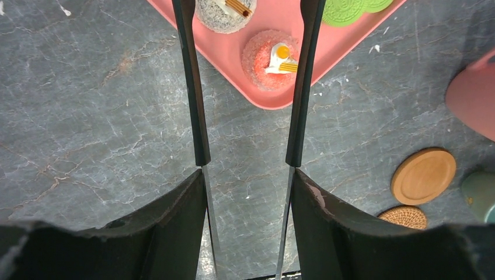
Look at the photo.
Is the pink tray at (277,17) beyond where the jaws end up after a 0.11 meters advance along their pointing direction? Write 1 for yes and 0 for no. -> 1
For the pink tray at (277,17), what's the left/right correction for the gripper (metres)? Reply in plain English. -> Seen from the wrist camera, the pink tray at (277,17) is offset from the fingertips by 0.027 meters to the right.
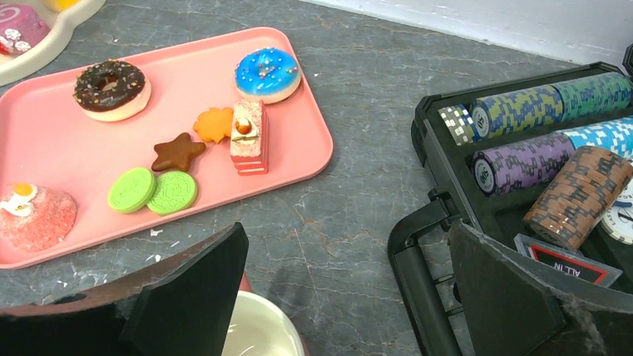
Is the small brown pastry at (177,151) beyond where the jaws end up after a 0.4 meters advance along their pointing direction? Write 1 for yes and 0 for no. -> 0
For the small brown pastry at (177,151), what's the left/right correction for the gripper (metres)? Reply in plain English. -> Seen from the wrist camera, the small brown pastry at (177,151) is offset from the fingertips by 0.161 meters to the left.
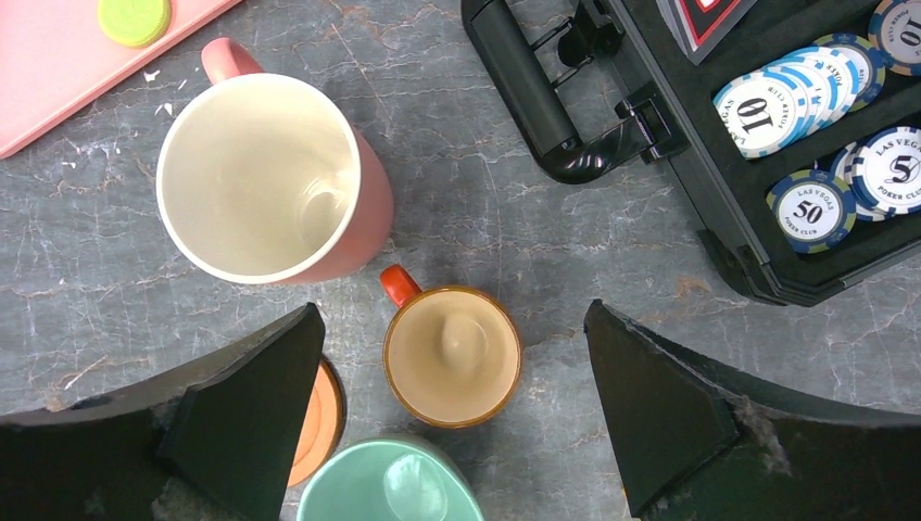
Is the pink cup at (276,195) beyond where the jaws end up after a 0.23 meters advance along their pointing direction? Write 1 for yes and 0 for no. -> 0
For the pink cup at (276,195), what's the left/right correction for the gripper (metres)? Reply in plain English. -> Seen from the wrist camera, the pink cup at (276,195) is offset from the fingertips by 0.095 meters to the left.
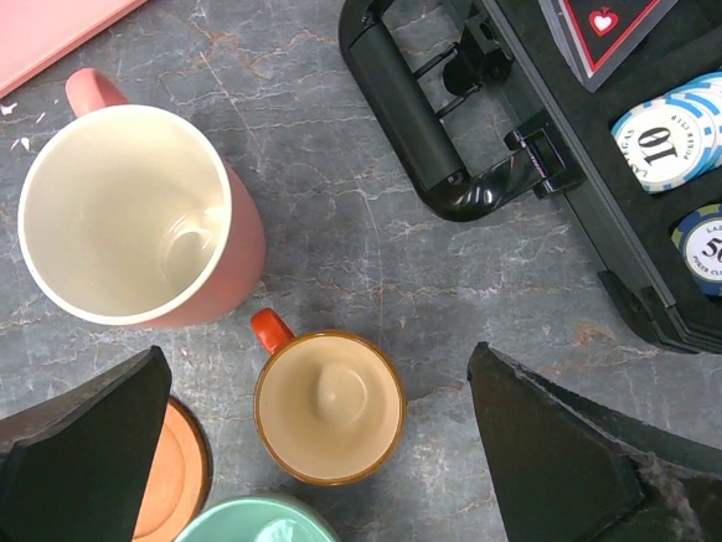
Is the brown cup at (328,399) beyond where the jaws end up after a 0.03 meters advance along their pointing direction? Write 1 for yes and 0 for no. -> 1
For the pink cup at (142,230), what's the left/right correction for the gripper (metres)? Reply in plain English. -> Seen from the wrist camera, the pink cup at (142,230) is offset from the fingertips by 0.090 meters to the left.
